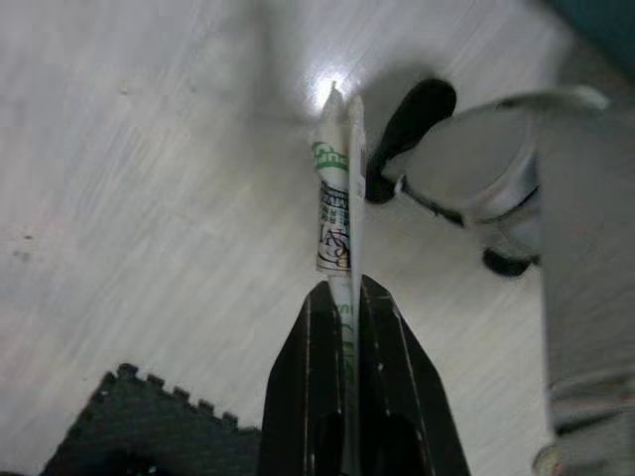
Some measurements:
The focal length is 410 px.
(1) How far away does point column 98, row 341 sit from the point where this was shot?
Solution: 664 mm
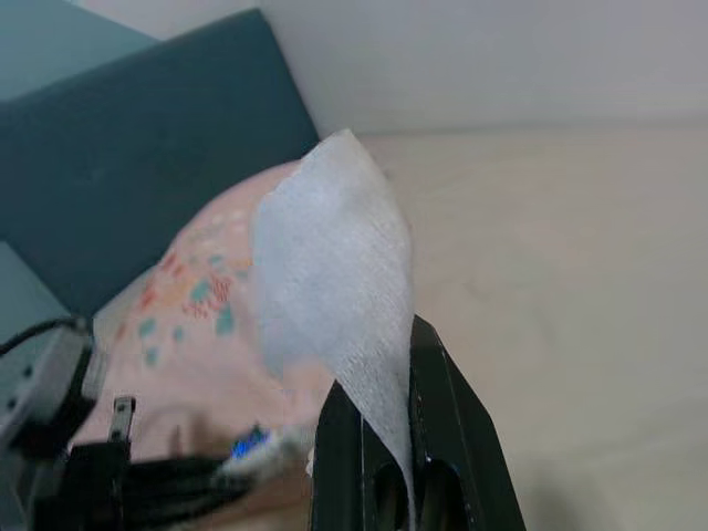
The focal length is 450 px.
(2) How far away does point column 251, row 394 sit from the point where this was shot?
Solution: 364 mm
